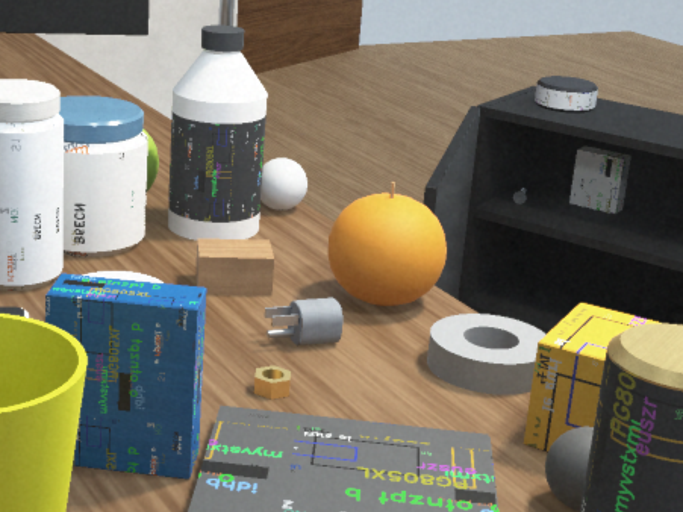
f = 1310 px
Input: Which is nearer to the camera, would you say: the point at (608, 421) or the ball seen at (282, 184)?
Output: the point at (608, 421)
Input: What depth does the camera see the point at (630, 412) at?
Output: 47.8 cm
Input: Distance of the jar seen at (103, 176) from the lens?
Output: 86.9 cm
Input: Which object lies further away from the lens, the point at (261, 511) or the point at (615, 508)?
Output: the point at (261, 511)
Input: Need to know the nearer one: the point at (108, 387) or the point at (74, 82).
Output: the point at (108, 387)
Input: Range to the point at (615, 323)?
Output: 70.3 cm
